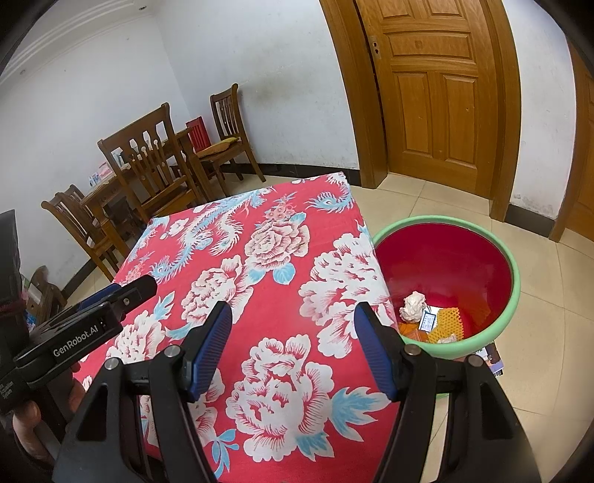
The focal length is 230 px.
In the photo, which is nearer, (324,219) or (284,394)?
(284,394)

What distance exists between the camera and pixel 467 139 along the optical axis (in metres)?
0.957

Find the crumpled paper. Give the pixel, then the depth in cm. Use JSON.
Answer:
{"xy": [413, 305], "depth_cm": 42.9}

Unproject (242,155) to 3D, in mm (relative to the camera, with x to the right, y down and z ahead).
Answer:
(-512, -888, 2080)

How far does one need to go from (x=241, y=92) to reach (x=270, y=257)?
71.93 inches

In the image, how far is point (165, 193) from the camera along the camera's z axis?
1.082 m

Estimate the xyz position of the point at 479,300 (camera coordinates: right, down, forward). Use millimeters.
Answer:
(350, 102, 320)

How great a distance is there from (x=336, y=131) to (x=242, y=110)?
927mm

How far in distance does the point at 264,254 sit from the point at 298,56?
1410mm

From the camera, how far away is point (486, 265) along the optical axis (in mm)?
285

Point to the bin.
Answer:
[514,294]

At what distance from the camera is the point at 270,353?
22.5cm

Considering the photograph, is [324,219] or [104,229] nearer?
[324,219]

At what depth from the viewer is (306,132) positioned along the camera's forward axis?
1499 mm

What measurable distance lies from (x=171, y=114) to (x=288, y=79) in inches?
66.12

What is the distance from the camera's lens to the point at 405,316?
0.439 m

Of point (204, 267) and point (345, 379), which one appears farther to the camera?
point (204, 267)

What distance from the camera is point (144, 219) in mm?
1045

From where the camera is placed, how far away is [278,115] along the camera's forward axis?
5.013 ft
